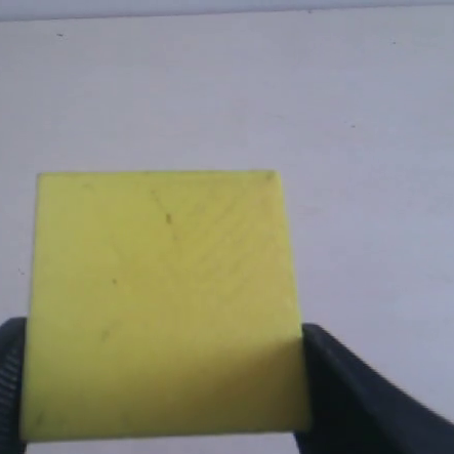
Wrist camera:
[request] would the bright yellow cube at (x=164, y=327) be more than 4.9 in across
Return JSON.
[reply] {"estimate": false}
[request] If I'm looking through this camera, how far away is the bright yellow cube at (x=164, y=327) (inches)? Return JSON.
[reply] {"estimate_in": 3.9}
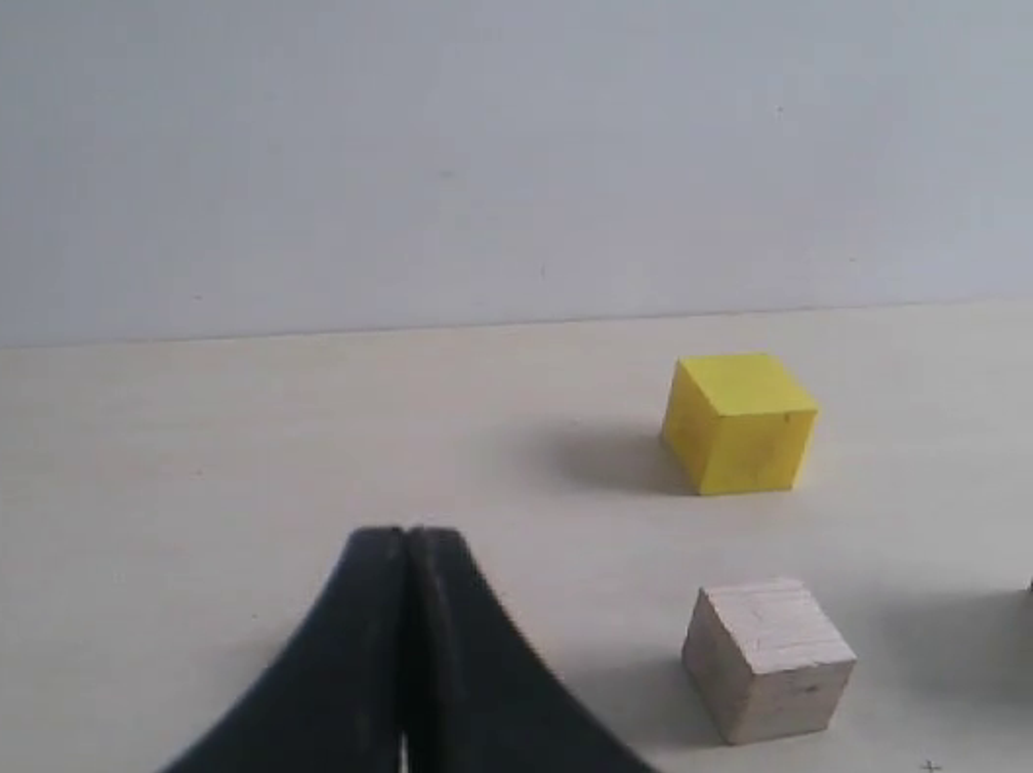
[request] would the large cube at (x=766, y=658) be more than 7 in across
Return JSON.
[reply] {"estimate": false}
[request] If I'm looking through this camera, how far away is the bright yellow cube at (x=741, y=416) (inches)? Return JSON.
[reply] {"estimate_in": 21.4}
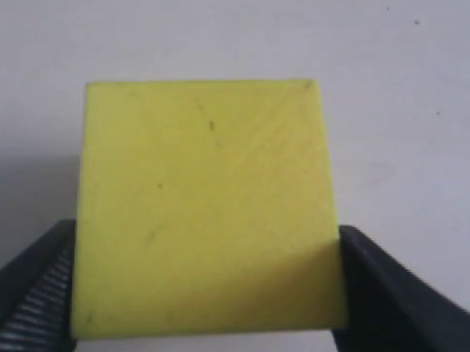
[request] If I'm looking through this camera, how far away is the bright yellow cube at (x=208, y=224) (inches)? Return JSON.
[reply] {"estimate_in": 3.9}
